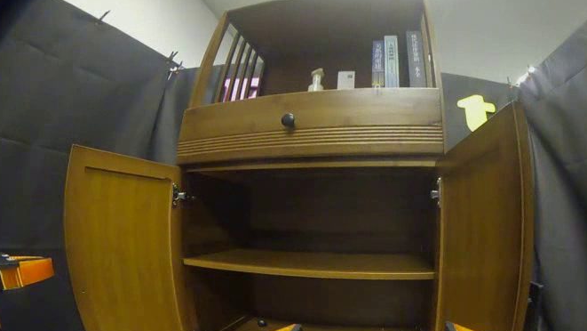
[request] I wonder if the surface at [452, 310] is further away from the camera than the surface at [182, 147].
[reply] No.
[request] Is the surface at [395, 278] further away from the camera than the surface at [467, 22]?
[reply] No.
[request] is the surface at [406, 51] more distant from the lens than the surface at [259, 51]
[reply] No.
